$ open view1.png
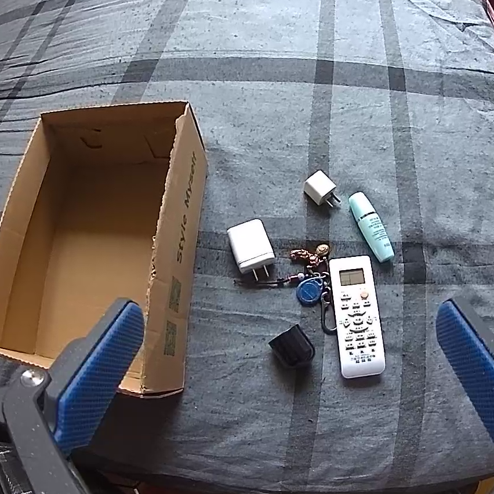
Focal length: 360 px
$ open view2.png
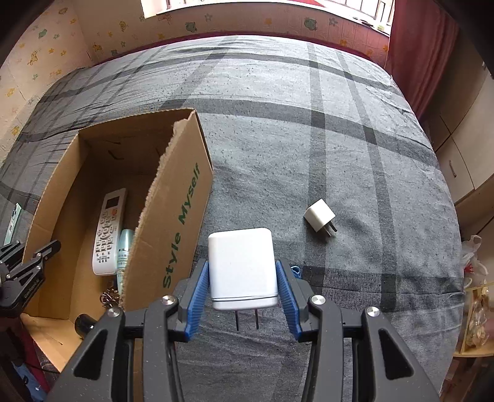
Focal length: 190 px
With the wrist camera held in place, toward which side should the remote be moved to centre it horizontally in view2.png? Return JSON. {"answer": "right"}
